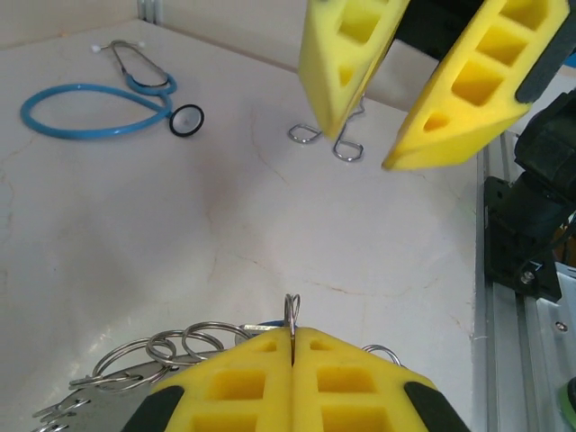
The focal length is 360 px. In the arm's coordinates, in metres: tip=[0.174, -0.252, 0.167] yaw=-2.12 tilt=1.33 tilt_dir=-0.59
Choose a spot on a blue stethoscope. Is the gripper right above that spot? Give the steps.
Blue stethoscope: pixel (184, 121)
Spot straight below the gripper: below the picture
Error right in the picture: about -0.115 m
Error up in the picture: about 0.368 m
Picture right, in the arm's axes = (cos(yaw), sin(yaw)) = (cos(-2.12), sin(-2.12)) = (-0.522, -0.853)
Picture up, in the arm's axes = (-sin(yaw), cos(yaw)) = (0.853, -0.522)
Move = error right * picture right + error up * picture up = -0.115 * (-0.522, -0.853) + 0.368 * (0.853, -0.522) = (0.374, -0.094) m
New position = tip + move = (0.174, -0.252) + (0.374, -0.094) = (0.548, -0.346) m
Length of the move = sqrt(0.374^2 + (-0.094)^2) = 0.386 m
Lined up (within 0.02 m)? 0.386 >= 0.02, so no
